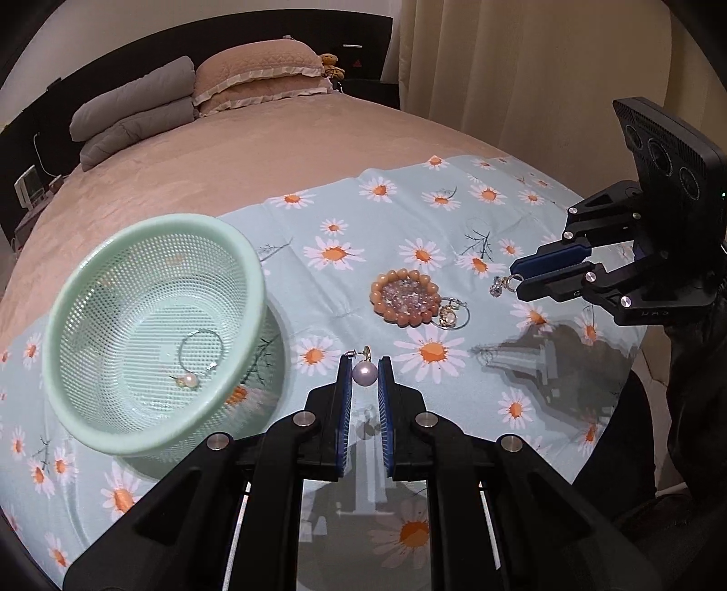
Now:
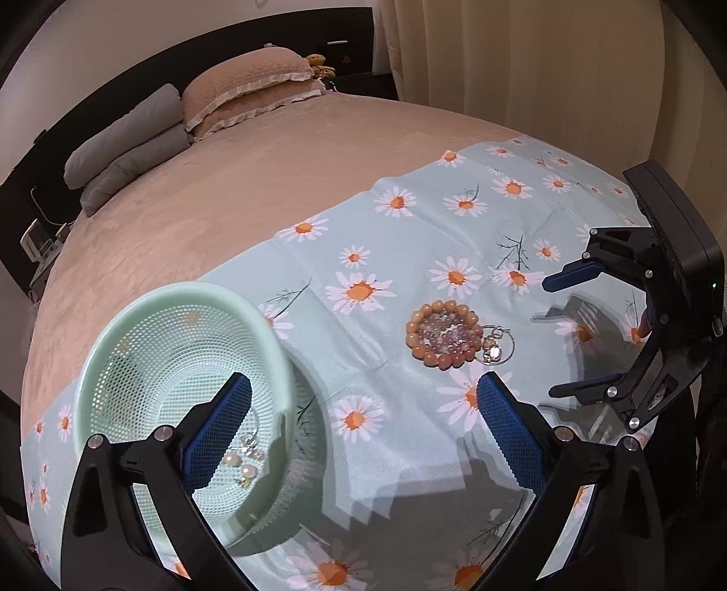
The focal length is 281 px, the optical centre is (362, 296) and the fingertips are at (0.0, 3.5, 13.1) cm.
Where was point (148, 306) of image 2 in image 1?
[141, 232]
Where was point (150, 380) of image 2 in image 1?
[126, 307]
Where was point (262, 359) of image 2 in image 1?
[241, 290]
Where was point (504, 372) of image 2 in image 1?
[457, 336]
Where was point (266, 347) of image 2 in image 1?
[249, 278]
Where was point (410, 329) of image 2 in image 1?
[375, 288]
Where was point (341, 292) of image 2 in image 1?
[318, 252]
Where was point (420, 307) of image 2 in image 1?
[386, 272]
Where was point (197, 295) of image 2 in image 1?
[193, 225]
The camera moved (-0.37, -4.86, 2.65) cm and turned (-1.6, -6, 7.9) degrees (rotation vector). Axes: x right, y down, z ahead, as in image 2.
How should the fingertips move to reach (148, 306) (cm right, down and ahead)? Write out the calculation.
Match in image 1: (141, 232)
Lens distortion: too large to triangulate
Depth ~ 19.2 cm
Right of the camera ~ -18.7 cm
Down from the camera ~ 0.8 cm
Offset = (right, down, depth) - fingertips = (-18.7, 0.8, 19.2) - (0.0, 3.5, 13.1) = (-18.7, -2.7, 6.1) cm
Between the fingers? no
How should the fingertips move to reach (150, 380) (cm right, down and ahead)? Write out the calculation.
Match in image 1: (126, 307)
Lens distortion: too large to triangulate
Depth ~ 21.2 cm
Right of the camera ~ -21.3 cm
Down from the camera ~ 8.4 cm
Offset = (right, down, depth) - fingertips = (-21.3, 8.4, 21.2) - (0.0, 3.5, 13.1) = (-21.3, 4.9, 8.1) cm
Between the fingers? no
